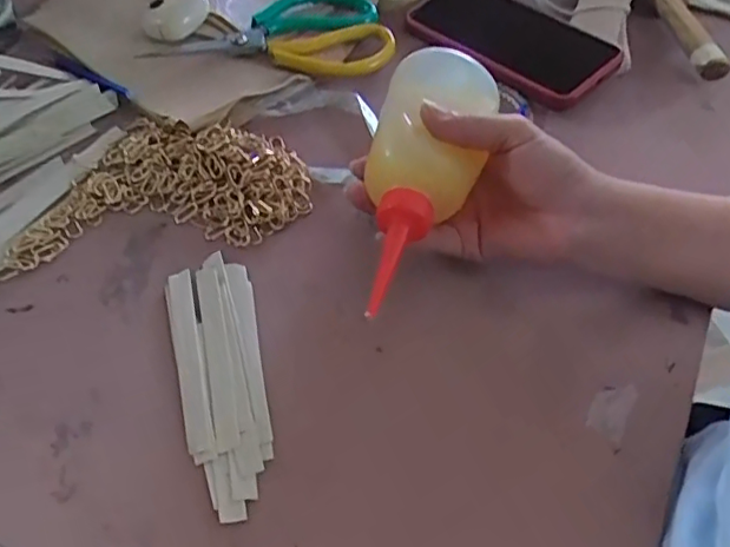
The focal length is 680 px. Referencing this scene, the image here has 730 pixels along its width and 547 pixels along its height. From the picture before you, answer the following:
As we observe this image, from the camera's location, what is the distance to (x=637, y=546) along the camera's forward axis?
1.074ft

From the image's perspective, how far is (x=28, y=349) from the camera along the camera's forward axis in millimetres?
367

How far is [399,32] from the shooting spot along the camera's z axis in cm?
55.3

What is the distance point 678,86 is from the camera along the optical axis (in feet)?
1.74

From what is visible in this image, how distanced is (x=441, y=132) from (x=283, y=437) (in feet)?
0.60

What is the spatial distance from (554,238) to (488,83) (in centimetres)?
10.2

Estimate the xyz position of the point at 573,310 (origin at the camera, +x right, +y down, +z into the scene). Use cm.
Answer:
(12.3, 2.2, 40.5)

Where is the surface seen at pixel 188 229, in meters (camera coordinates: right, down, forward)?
(-0.114, -0.028, 0.432)

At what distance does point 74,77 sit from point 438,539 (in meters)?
0.41

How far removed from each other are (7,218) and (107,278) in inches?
3.12

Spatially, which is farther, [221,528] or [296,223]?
[296,223]

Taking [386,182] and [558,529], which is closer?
[558,529]

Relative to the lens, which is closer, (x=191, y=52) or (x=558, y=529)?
(x=558, y=529)

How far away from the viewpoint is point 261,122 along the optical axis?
18.89 inches

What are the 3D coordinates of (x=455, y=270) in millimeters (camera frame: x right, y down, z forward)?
(53, -2, 403)

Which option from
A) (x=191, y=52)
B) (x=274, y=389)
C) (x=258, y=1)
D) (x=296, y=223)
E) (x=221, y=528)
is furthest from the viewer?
(x=258, y=1)

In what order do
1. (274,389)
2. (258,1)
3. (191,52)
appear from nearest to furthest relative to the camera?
(274,389)
(191,52)
(258,1)

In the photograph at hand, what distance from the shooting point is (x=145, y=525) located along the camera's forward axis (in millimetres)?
320

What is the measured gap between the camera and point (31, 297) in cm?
38.8

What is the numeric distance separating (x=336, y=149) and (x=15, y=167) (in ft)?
0.72

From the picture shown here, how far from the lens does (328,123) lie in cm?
49.9

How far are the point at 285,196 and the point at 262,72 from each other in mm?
115

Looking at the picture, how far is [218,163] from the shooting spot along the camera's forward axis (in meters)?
0.44
